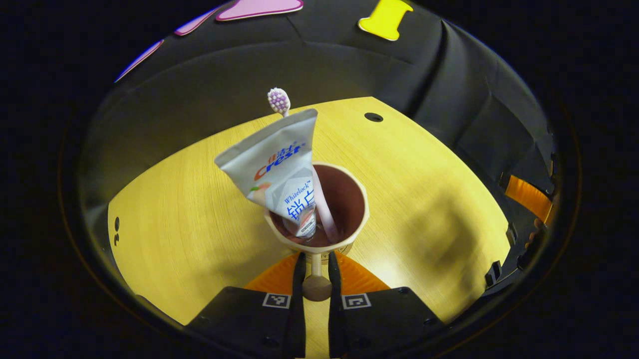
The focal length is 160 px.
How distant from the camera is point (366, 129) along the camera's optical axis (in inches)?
14.45

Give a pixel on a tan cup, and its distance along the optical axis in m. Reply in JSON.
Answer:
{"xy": [355, 199], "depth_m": 0.136}

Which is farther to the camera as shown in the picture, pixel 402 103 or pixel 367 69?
pixel 402 103

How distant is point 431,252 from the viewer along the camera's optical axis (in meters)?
0.20

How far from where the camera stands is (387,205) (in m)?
0.25

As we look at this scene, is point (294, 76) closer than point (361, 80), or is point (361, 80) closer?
point (294, 76)

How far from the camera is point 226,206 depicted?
231mm

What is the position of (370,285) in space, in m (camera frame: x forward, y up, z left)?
(0.077, -0.072, -0.032)

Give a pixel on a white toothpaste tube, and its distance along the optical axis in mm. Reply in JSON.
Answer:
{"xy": [276, 167], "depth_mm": 78}

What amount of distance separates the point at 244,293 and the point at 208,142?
39.5cm

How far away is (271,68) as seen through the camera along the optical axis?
0.23 meters

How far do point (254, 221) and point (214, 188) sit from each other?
11.3 cm

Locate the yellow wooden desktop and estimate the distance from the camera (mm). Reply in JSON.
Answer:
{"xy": [189, 214], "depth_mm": 213}

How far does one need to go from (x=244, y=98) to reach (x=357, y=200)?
0.34 m

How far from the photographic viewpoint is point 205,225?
20.6cm

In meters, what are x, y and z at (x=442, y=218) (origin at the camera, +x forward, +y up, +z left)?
(0.238, -0.078, -0.241)

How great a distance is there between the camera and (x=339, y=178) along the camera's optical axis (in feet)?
0.47

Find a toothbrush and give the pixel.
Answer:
(277, 99)

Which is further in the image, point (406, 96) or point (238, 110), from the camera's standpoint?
point (406, 96)

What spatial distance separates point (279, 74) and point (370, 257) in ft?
1.39

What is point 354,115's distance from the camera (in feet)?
1.31
